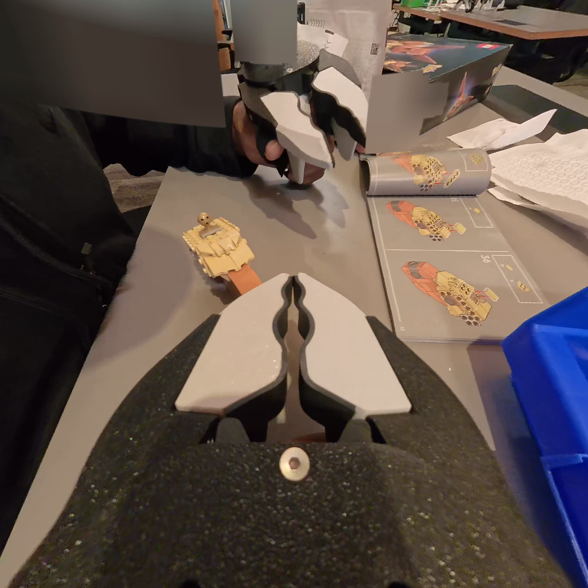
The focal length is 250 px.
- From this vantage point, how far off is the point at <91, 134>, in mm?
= 294
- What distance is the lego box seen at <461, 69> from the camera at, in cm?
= 37
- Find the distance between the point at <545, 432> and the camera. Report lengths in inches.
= 5
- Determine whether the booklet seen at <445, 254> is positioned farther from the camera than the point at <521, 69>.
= nope
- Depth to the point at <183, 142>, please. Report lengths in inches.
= 12
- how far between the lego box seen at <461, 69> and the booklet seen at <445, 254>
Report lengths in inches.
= 13
